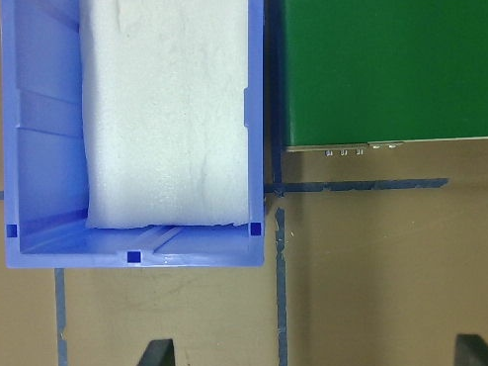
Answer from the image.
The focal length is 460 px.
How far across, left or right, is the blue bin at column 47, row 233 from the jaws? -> 21.1cm to the left
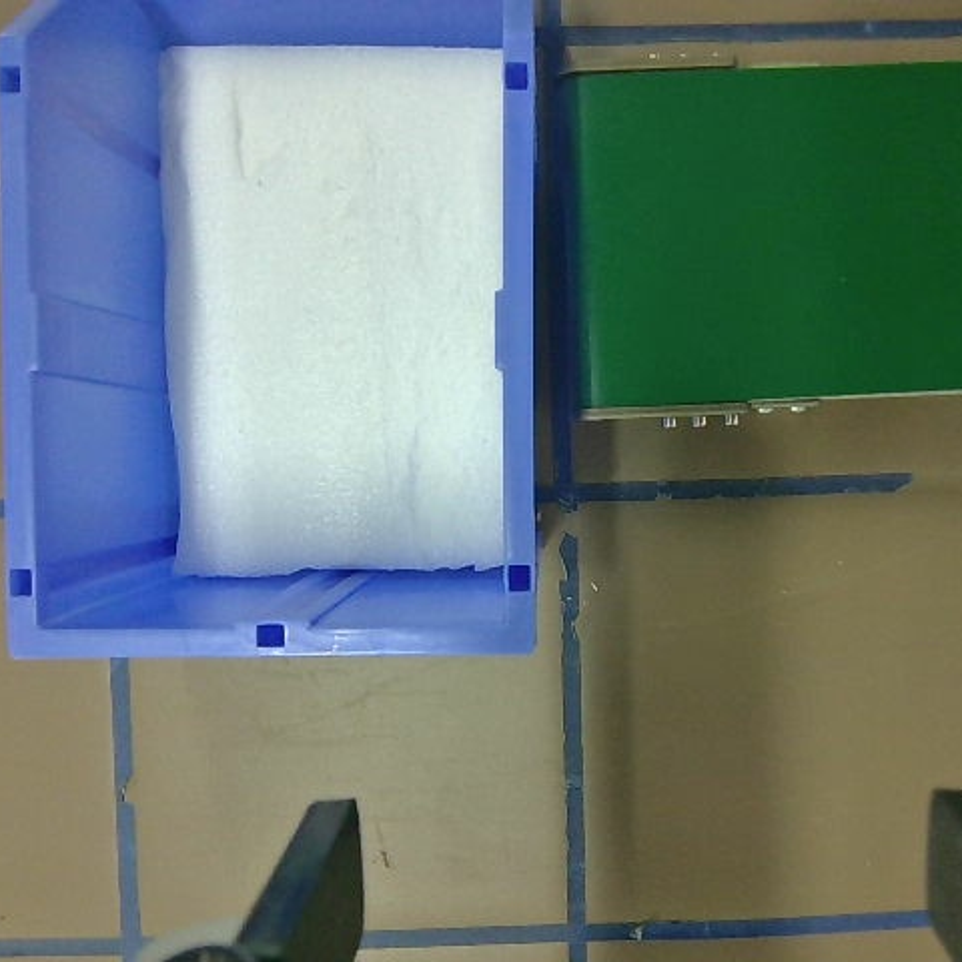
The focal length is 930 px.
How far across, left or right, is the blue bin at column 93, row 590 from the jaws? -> 21.4cm to the left
